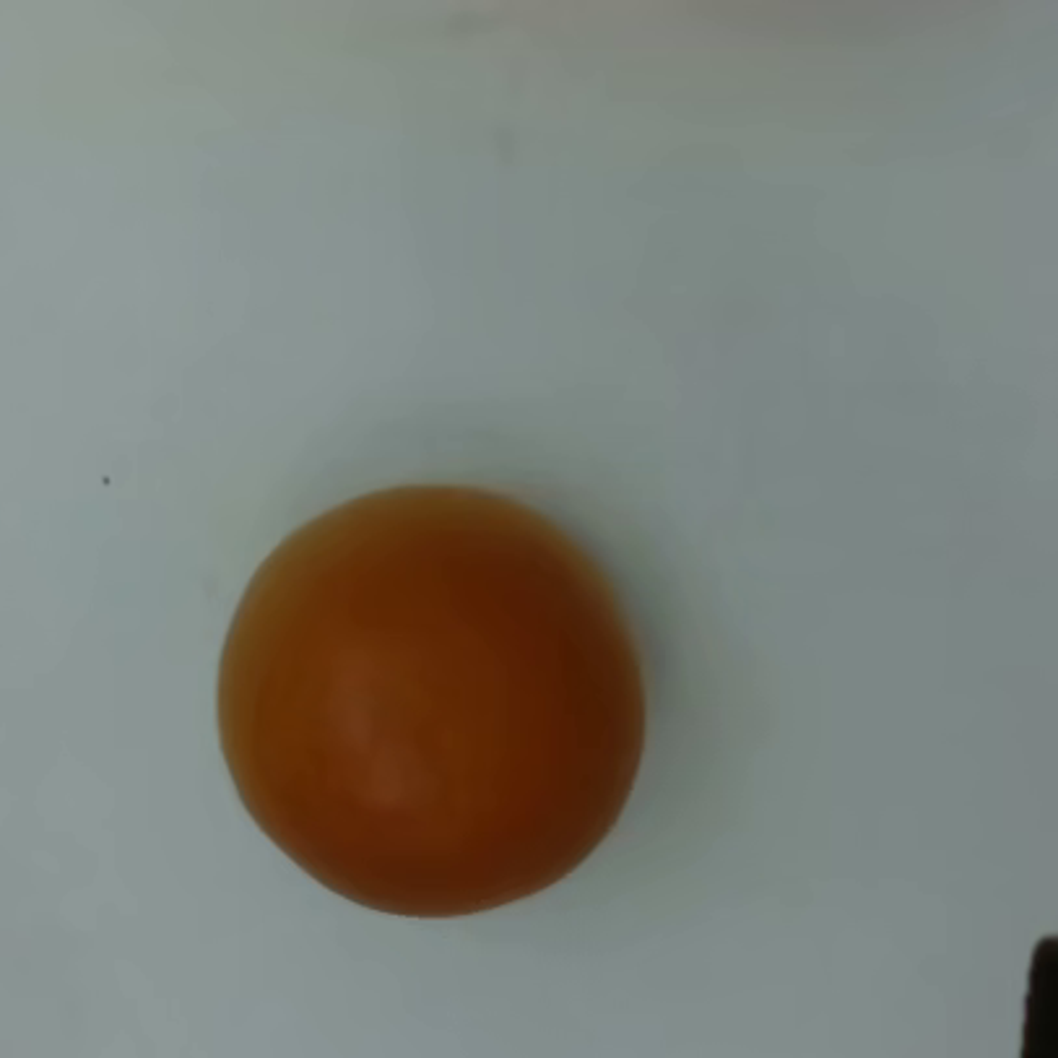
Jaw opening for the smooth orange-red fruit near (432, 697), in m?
0.066 m

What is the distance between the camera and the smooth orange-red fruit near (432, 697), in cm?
22.4 cm

